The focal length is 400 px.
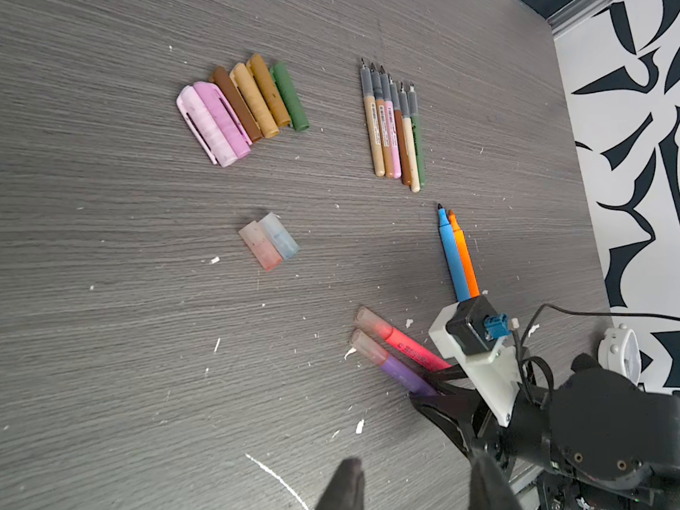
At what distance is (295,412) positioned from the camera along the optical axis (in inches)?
12.98

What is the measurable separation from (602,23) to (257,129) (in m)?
0.799

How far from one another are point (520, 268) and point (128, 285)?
46.9 cm

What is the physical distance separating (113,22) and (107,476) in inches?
11.04

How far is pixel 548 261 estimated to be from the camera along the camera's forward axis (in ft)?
1.927

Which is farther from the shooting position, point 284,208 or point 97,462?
point 284,208

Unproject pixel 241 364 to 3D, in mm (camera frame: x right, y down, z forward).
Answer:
(-69, 76, 316)

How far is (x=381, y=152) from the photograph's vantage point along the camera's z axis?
422mm

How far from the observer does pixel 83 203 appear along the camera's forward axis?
0.941 ft

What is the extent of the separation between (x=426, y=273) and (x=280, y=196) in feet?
0.585

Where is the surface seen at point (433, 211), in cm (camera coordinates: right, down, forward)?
(11.4, -4.9, 46.3)

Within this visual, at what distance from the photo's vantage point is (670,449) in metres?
0.185

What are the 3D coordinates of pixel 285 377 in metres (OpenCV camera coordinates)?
(-0.039, 0.090, 0.331)

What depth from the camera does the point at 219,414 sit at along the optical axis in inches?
11.88

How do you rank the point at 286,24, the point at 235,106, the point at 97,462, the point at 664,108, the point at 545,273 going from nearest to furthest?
the point at 97,462
the point at 235,106
the point at 286,24
the point at 545,273
the point at 664,108

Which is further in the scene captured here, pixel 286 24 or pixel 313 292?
pixel 286 24

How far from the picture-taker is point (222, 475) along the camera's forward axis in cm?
29.5

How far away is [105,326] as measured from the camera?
0.917 feet

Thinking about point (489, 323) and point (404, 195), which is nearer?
point (489, 323)

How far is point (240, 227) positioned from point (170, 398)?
0.403 feet

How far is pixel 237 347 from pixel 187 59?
21.3 cm

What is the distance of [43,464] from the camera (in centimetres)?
25.3

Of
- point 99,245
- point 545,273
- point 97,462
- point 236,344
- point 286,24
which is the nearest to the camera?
point 97,462
